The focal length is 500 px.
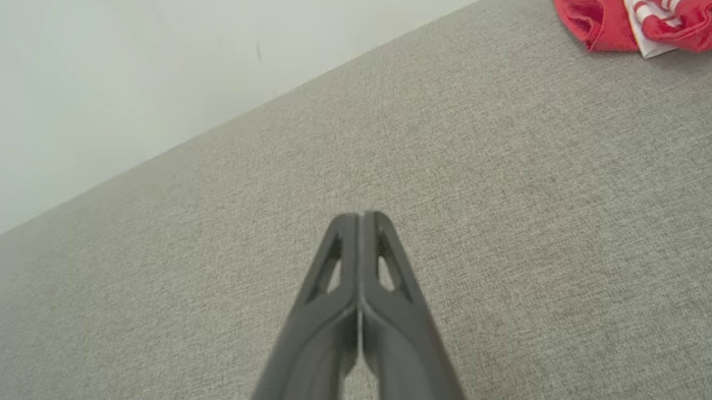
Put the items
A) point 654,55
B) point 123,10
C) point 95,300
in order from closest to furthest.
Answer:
point 654,55, point 95,300, point 123,10

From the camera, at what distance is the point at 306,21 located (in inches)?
24.29

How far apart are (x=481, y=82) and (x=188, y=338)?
0.710ft

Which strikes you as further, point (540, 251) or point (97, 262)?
point (97, 262)

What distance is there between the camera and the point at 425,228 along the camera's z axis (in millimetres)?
231

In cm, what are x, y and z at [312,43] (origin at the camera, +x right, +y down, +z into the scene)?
(-5.4, -19.5, 63.1)

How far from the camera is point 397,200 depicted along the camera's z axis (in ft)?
0.837

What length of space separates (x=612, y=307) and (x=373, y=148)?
0.169 meters

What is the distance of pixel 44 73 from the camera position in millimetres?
650

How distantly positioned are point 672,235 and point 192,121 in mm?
622

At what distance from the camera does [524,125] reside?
252 millimetres

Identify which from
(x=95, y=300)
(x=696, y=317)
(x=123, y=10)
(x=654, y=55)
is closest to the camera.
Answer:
(x=696, y=317)

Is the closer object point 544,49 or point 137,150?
point 544,49

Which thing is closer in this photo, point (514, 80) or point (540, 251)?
point (540, 251)

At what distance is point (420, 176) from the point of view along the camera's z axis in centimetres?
26.1

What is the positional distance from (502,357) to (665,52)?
182 mm

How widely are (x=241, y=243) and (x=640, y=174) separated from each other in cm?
20.4

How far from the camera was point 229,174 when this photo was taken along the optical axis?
0.364 metres

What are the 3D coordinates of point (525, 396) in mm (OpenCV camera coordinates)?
(56, 65, 161)

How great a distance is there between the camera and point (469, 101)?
292 millimetres

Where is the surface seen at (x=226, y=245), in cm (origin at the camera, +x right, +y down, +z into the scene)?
(-7.5, 2.6, 29.3)

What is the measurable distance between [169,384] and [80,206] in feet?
0.978

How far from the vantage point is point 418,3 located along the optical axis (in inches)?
23.81
